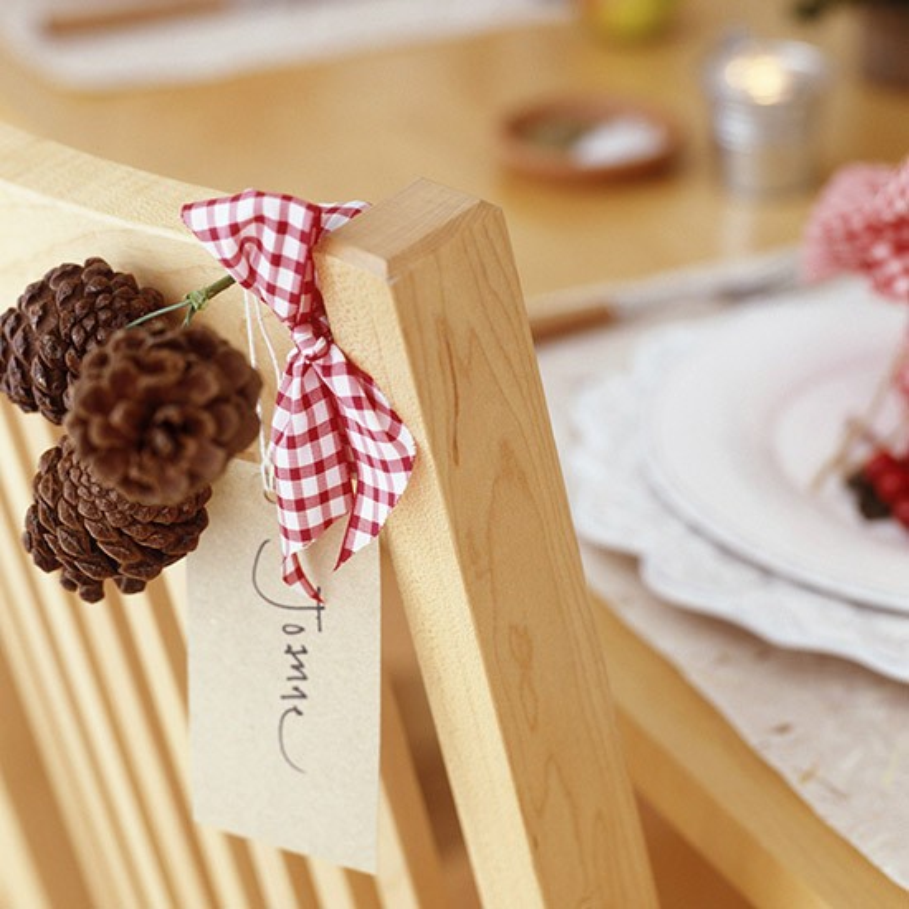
Prompt: Looking at this photo, what's the depth of the knife at column 660, row 295? A rough figure will do.
Response: It's 1162 millimetres away.

Prompt: From the image, estimate how long the wooden bowl at column 589, row 139 really is. A rough figure will do.
Response: Best guess, 120 millimetres.

Prompt: Estimate how far from the lens the wooden bowl at column 589, row 139 is. A rough figure will do.
Response: 1471 millimetres, roughly.

